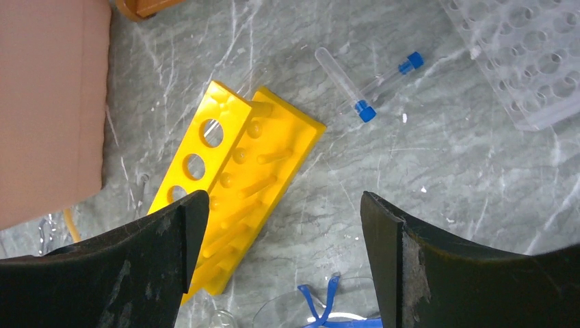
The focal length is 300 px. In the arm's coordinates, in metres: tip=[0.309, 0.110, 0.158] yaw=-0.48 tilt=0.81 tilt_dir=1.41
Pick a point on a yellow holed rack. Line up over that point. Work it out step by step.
Yellow holed rack: pixel (272, 134)
Spot straight below the gripper: (339, 165)
Offset right in the image ≈ -0.064 m
Offset up in the image ≈ 0.030 m
Image right, in the arm's axes = (cos(yaw), sin(yaw)) = (cos(-0.48), sin(-0.48)) = (0.887, -0.462)
Image up, in the arm's axes = (-sin(yaw), cos(yaw)) = (0.462, 0.887)
Move = offset right × image right + offset up × image up = -0.064 × (0.887, -0.462) + 0.030 × (0.462, 0.887) = (-0.043, 0.056) m
Goal = tip + move = (0.309, 0.110) + (-0.043, 0.056) = (0.266, 0.166) m
Distance to move = √((-0.043)² + 0.056²) = 0.071 m
Lined up already (within 0.02 m)? 0.071 ≥ 0.02, so no
